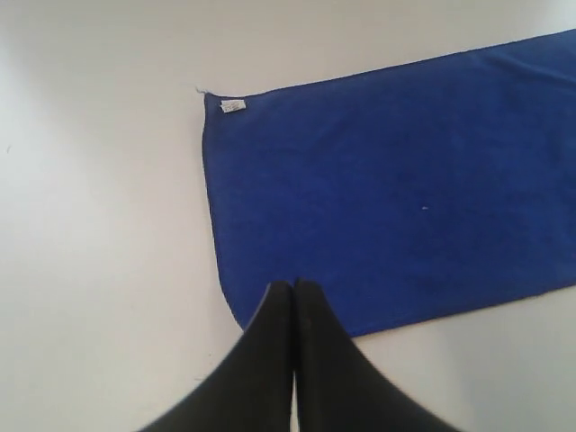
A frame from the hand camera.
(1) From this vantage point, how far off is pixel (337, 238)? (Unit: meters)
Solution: 0.398 m
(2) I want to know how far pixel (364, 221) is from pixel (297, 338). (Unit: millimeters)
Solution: 322 mm
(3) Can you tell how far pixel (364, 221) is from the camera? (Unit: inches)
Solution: 16.0 in
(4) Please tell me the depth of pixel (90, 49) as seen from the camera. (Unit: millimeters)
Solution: 552 mm
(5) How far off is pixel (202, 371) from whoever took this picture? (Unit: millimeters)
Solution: 342 mm
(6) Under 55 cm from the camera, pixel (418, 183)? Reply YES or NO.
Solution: YES
